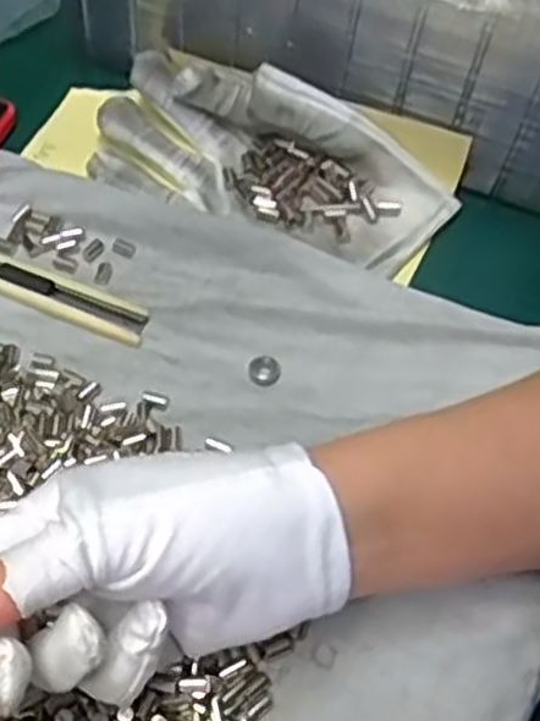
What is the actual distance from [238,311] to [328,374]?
0.163 feet

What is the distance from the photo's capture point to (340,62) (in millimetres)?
434

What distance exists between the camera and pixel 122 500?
0.815 feet

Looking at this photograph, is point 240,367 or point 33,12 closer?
point 240,367

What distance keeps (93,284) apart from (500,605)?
8.80 inches

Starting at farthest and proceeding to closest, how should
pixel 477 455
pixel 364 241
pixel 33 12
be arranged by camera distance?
1. pixel 33 12
2. pixel 364 241
3. pixel 477 455

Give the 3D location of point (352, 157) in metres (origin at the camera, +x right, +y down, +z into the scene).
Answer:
(0.038, -0.096, 0.457)

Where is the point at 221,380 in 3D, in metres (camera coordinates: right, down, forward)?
(-0.022, 0.009, 0.392)

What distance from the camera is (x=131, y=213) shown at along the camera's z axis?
1.395ft

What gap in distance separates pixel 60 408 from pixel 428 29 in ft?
0.726

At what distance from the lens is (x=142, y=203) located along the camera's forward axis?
42.9cm

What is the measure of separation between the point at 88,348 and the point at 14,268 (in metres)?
0.057

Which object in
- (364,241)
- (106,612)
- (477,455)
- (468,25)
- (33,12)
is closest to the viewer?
(106,612)

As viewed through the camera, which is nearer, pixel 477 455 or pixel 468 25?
pixel 477 455

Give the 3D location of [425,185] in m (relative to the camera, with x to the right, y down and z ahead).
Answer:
(0.072, -0.082, 0.455)

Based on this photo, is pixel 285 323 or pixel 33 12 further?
pixel 33 12

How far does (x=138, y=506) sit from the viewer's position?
24.8 centimetres

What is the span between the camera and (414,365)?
1.319ft

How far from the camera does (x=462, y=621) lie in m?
0.339

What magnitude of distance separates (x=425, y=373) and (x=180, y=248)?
0.411ft

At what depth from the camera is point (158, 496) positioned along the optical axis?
9.89 inches

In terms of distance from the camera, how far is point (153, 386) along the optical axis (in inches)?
15.21

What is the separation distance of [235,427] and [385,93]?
17.3 centimetres
